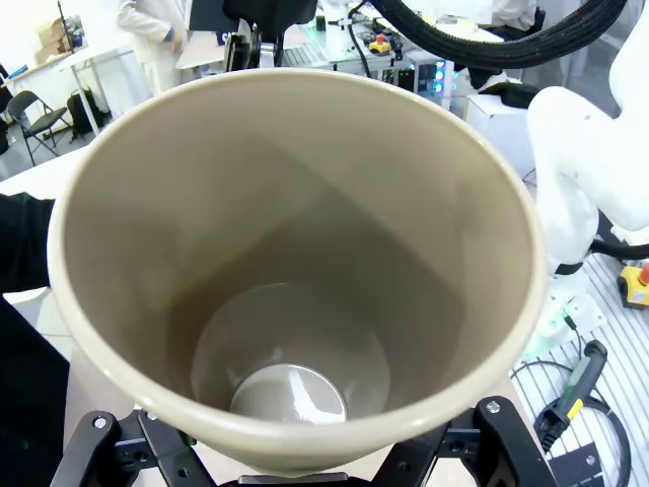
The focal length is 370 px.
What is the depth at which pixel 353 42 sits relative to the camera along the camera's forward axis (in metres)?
1.563

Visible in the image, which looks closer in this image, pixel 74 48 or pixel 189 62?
pixel 189 62

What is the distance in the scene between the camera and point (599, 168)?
0.353 meters

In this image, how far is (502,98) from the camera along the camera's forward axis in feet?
5.720

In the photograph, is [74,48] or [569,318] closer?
[569,318]

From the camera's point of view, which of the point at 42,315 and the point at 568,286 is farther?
the point at 42,315

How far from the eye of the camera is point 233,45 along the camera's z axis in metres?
0.238

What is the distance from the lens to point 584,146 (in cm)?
36.9

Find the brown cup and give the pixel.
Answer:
(295, 285)

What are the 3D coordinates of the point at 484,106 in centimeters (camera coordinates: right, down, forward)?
(89.9, -78.0, 173.1)

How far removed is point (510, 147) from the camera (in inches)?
73.09

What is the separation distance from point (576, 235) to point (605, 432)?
0.357m

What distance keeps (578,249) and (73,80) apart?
3.856 m

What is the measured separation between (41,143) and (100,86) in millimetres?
913

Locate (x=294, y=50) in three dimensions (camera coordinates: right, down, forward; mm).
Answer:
(-121, -1107, 1820)

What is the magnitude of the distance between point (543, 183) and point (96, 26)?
3469 mm

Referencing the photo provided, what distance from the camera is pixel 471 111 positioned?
5.950ft

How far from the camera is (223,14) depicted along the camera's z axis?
198 mm
